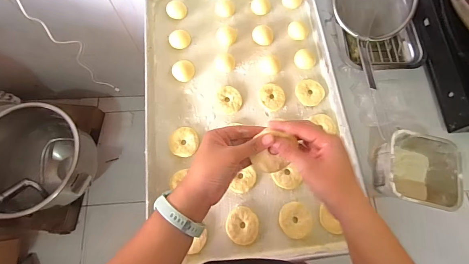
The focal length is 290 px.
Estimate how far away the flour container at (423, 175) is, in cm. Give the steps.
Opposite edges: (373, 170), (462, 170)
Real size ≈ 16.5 cm
Apparent size = 462 - 373 = 89 px
Distance = focal length · real size / apparent size = 290 · 16.5 / 89 = 53.8 cm
